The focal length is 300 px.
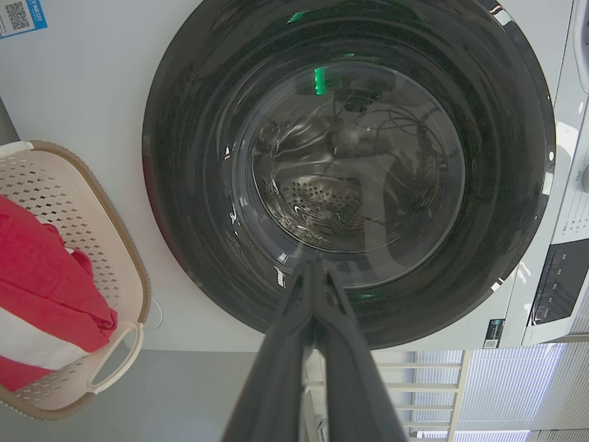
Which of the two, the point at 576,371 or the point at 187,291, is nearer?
the point at 187,291

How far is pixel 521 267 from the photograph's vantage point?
1.191 feet

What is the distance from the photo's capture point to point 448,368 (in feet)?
4.286

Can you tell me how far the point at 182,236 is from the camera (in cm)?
36.6

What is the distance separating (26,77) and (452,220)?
0.523m

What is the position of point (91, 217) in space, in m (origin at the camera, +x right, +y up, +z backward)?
(-0.258, 0.004, -0.400)

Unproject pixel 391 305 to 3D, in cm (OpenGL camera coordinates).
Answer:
(12.7, -11.1, -38.6)

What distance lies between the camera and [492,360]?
1.264m

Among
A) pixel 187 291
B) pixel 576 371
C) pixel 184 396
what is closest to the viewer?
pixel 187 291

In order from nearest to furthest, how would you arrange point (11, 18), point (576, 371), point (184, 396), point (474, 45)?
point (474, 45) < point (11, 18) < point (184, 396) < point (576, 371)

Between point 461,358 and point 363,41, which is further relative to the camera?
point 461,358

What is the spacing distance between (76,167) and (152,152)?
96mm

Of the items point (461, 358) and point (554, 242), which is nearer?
point (554, 242)

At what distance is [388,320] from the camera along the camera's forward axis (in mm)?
393

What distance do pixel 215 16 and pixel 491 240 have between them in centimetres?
36.5

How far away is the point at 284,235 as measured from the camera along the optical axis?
0.425 meters

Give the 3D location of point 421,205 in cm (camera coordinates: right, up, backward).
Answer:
(15.8, 1.8, -36.1)

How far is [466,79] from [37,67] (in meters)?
0.458

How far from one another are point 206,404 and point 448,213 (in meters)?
0.880

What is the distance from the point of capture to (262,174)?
0.391m

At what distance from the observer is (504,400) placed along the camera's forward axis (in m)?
1.360

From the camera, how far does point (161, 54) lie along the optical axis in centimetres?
31.6

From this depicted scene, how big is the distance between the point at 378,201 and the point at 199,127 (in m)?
0.227
